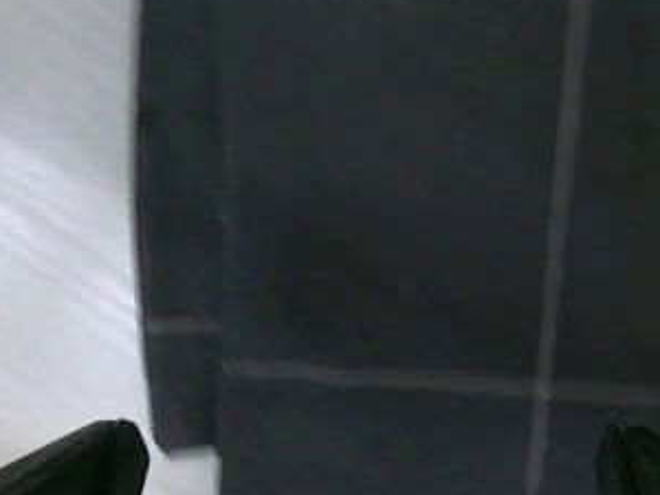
how far is the point at column 89, row 212 from the mat at column 601, row 141 in real life
Use centimeters. Tell me briefly. -> 11.2 centimeters
From where this photo was taken, how far away is the mat at column 601, row 141? Use centimeters. Tell me briefly. -> About 17.0 centimeters.
Estimate the distance between the camera and the point at column 471, row 271. Use centimeters. Answer in a sentence. -> Its depth is about 18.2 centimeters.
Report the depth value at the point at column 557, row 124. Use centimeters. Tell me briefly. -> Looks like 17.2 centimeters.
Is it the point at column 89, row 212 or the point at column 610, row 185 that's closer to the camera? Answer in a sentence. -> The point at column 610, row 185 is nearer.
Report the depth value at the point at column 520, row 359. Use centimeters. Answer in a sentence. -> The camera is 18.4 centimeters from the point at column 520, row 359.
From where this photo was taken, how far away is the point at column 232, row 311? Use centimeters. Answer in a sentence. -> I'd say 19.1 centimeters.
